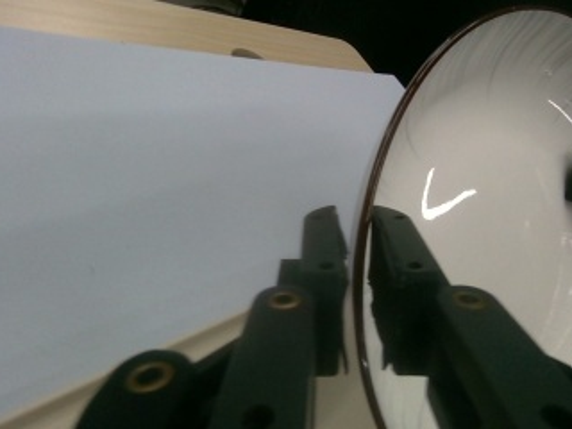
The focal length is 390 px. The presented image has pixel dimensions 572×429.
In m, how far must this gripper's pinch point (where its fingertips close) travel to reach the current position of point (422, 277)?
0.04

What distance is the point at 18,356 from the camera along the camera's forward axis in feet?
0.56

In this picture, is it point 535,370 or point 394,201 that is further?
point 394,201

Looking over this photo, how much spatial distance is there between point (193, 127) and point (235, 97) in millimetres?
64

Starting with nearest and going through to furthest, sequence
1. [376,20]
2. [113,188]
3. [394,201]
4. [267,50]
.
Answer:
[394,201]
[113,188]
[267,50]
[376,20]

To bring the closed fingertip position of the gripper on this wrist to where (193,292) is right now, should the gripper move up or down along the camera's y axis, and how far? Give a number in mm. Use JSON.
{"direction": "down", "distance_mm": 36}

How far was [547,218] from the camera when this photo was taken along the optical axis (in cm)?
17.1

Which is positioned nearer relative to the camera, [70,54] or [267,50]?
[70,54]

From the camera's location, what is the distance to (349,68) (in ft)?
1.81

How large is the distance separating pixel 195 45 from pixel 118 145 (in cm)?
19.2

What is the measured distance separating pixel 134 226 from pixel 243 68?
21.2 cm

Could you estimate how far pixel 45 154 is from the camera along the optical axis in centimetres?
22.6

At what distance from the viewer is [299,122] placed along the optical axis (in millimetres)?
371

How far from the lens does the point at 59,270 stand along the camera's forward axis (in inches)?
7.71

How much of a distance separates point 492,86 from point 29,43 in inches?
11.02

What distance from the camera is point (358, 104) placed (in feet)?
1.49

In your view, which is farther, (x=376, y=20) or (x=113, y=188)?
(x=376, y=20)

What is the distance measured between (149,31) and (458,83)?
323 mm

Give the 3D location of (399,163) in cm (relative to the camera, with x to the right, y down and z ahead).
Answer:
(4.1, -1.9, 13.8)

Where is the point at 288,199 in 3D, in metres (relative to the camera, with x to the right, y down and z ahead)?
(0.003, -0.012, 0.304)

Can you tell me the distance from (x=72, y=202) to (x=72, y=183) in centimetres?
1.3

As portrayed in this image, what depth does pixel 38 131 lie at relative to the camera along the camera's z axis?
0.761ft

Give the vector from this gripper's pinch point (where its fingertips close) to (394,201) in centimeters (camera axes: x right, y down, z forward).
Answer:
(2.0, -1.2, 2.3)

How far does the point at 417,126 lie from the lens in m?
0.14

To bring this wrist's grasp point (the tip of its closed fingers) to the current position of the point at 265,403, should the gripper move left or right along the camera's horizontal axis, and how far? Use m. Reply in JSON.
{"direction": "left", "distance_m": 0.021}

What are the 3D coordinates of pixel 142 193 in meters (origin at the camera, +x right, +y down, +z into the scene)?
(-0.087, -0.013, 0.243)

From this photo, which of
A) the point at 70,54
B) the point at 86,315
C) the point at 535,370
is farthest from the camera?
the point at 70,54
